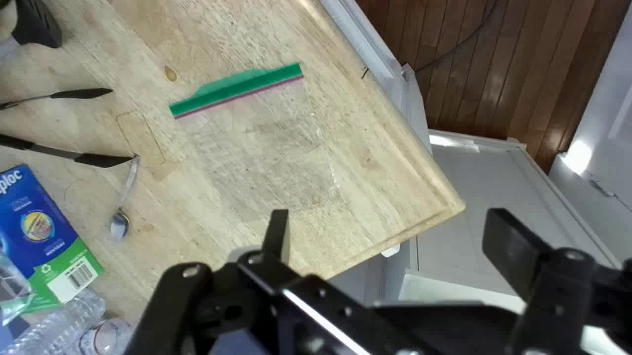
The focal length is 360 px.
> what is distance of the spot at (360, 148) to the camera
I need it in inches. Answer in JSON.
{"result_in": 15.6}
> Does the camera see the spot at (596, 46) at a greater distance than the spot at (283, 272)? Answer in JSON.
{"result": true}
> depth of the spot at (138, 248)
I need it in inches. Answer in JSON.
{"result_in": 21.1}
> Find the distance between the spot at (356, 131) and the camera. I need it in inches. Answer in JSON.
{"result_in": 15.3}
